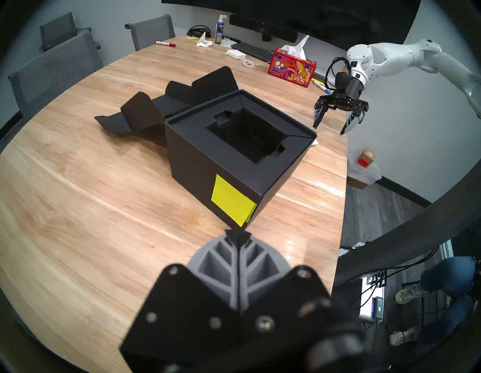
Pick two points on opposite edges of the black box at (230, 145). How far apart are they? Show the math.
Actual size ≈ 26.6 cm
Edge pixels: (190, 192), (267, 103)
Size in pixels = √((267 − 190)² + (192 − 103)²) = 118 px
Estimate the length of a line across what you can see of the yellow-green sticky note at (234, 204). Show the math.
Actual size ≈ 8.3 cm
Edge pixels: (213, 188), (250, 216)
Size in pixels = √((250 − 213)² + (216 − 188)²) = 46 px
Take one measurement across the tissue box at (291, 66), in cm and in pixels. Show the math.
Actual size ≈ 12.0 cm
Edge pixels: (287, 80), (295, 57)
Size in pixels = √((295 − 287)² + (80 − 57)²) = 24 px
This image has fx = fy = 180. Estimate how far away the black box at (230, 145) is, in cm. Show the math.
Distance = focal length × actual size / size in pixels = 180 × 26.6 / 118 = 40.6 cm
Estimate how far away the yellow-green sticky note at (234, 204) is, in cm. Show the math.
Distance = focal length × actual size / size in pixels = 180 × 8.3 / 46 = 32.5 cm
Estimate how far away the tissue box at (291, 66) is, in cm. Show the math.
Distance = focal length × actual size / size in pixels = 180 × 12.0 / 24 = 90.0 cm
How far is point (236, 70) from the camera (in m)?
0.878
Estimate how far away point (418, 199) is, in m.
1.697
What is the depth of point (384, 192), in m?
1.722
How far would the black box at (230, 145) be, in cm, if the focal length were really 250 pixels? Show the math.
Distance = focal length × actual size / size in pixels = 250 × 26.6 / 118 = 56.4 cm
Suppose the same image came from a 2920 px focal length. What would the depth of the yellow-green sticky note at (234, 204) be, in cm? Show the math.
Distance = focal length × actual size / size in pixels = 2920 × 8.3 / 46 = 526.9 cm
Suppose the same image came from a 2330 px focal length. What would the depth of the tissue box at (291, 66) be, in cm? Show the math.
Distance = focal length × actual size / size in pixels = 2330 × 12.0 / 24 = 1165.0 cm
